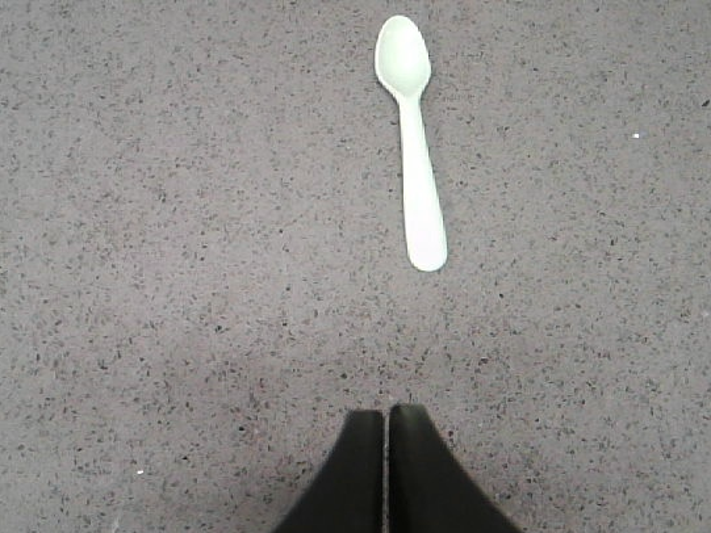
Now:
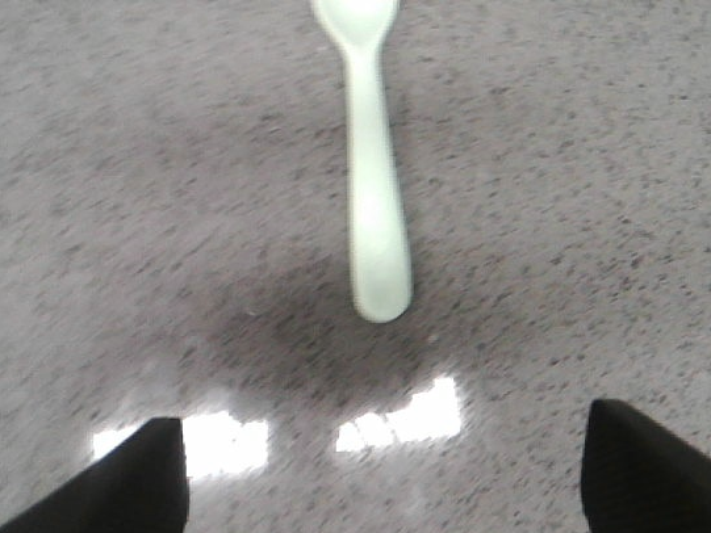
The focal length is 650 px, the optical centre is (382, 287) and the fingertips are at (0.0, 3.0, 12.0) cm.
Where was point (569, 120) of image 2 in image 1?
[555, 147]
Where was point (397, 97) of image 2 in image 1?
[434, 131]
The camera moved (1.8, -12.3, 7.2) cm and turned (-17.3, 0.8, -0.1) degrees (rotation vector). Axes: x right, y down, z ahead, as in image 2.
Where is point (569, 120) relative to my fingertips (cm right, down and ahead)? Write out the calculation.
Same point in image 1: (555, 147)
Lens distortion: small
Corrected for the turn = (555, 147) rotated by (17.3, -0.8, 0.1) degrees = (566, -79)
Disparity in y = -79 - 120 = -199 px
Pixels from centre = -79 - 287 = -366 px
Depth = (focal length × move down - pixels from centre × move ahead) / disparity = (650 × (-12.3) - (-366) × 7.2) / (-199) = (-7995 - (-2635.2)) / (-199) = -5359.8 / (-199) = 26.9 cm
Right of the camera = (x - centre x) × depth / focal length = (569 - 382) × 26.9 / 650 = 7.7 cm
Down from the camera = (y - centre y) × depth / focal length = (120 - 287) × 26.9 / 650 = -6.9 cm
Offset = (right, down, depth) - fingertips = (7.7, -6.9, 26.9) - (0.0, 3.0, 12.0) = (7.7, -9.9, 14.9) cm
Between the fingers? no
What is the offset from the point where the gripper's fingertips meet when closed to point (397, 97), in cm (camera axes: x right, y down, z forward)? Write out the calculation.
Same point in image 1: (434, 131)
Lens distortion: small
Corrected for the turn = (434, 131) rotated by (17.3, -0.8, 0.1) degrees = (432, -100)
Disparity in y = -100 - 97 = -197 px
Pixels from centre = -100 - 287 = -387 px
Depth = (focal length × move down - pixels from centre × move ahead) / disparity = (650 × (-12.3) - (-387) × 7.2) / (-197) = (-7995 - (-2786.4)) / (-197) = -5208.6 / (-197) = 26.4 cm
Right of the camera = (x - centre x) × depth / focal length = (397 - 382) × 26.4 / 650 = 0.6 cm
Down from the camera = (y - centre y) × depth / focal length = (97 - 287) × 26.4 / 650 = -7.7 cm
Offset = (right, down, depth) - fingertips = (0.6, -7.7, 26.4) - (0.0, 3.0, 12.0) = (0.6, -10.7, 14.4) cm
Between the fingers? no
